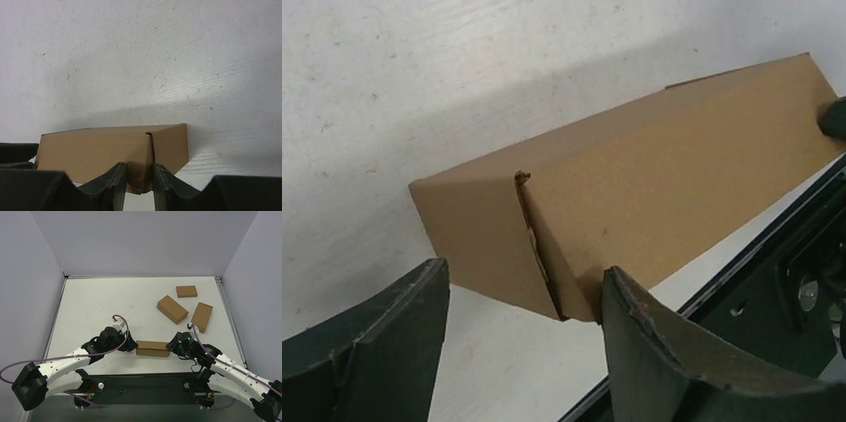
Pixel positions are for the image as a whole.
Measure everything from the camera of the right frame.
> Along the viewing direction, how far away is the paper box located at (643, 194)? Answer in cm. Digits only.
16.7
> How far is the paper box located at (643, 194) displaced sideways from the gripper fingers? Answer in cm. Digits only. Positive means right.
+3.9
